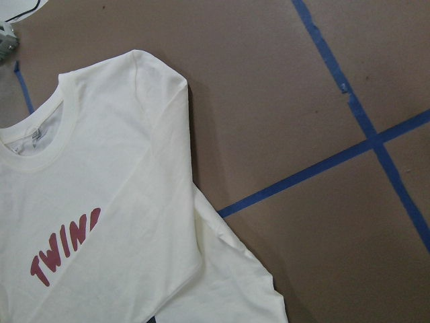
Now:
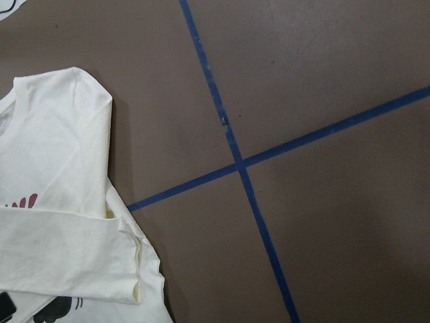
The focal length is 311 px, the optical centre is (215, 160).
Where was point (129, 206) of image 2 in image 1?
[221, 211]
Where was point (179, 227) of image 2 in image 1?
[295, 229]
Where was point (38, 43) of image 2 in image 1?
[83, 31]
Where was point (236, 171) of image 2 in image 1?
[370, 150]
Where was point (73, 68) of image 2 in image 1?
[133, 51]
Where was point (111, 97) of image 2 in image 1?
[185, 79]
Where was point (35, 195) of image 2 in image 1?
[98, 210]
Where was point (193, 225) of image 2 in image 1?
[316, 225]
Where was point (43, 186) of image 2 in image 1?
[107, 198]
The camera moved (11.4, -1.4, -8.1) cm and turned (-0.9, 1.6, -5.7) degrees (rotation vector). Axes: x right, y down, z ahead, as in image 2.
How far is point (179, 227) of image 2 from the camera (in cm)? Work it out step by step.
In image 1: (295, 229)
Lens distortion: small
Corrected for the turn = (295, 229) rotated by (0.9, -1.6, 5.7) degrees = (279, 231)
Parallax in x = 279 - 179 = 100 px
Pixels from centre = 279 - 215 = 64 px
Depth = (focal length × move right - pixels from centre × move ahead) / parallax = (311 × 11.4 - 64 × (-8.1)) / 100 = (3545.4 - (-518.4)) / 100 = 4063.8 / 100 = 40.6 cm
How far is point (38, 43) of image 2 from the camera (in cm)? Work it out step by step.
In image 1: (83, 31)
Lens distortion: small
Corrected for the turn = (83, 31) rotated by (0.9, -1.6, 5.7) degrees = (86, 10)
Parallax in x = 86 - 38 = 48 px
Pixels from centre = 86 - 215 = -129 px
Depth = (focal length × move right - pixels from centre × move ahead) / parallax = (311 × 11.4 - (-129) × (-8.1)) / 48 = (3545.4 - 1044.9) / 48 = 2500.5 / 48 = 52.1 cm
